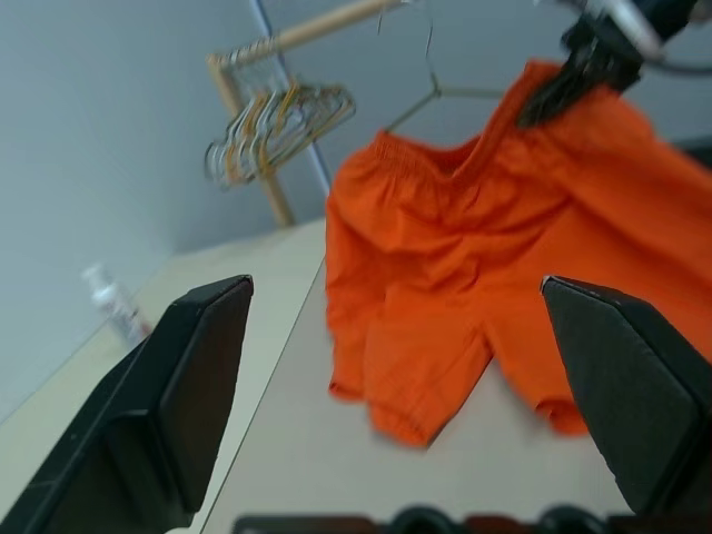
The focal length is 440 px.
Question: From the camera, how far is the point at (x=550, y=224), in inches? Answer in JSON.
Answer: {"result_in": 15.9}

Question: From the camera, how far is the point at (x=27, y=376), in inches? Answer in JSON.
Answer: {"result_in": 22.5}

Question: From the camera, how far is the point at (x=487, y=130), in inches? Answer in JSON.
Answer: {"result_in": 15.0}

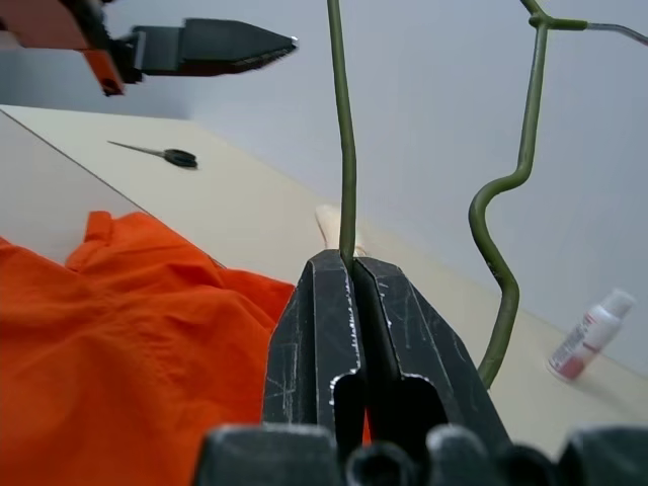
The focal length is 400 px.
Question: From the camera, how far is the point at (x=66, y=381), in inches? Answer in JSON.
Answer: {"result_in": 8.6}

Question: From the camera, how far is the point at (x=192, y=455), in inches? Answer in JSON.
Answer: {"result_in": 8.2}

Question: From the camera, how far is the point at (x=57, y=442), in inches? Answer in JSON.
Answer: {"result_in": 7.6}

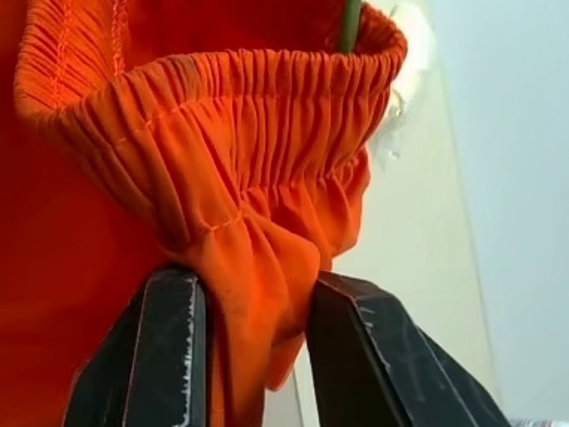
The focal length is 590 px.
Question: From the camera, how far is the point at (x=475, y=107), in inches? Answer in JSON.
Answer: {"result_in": 26.1}

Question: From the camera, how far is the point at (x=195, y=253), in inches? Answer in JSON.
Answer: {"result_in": 3.2}

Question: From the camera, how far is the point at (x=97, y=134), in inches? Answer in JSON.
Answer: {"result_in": 3.1}

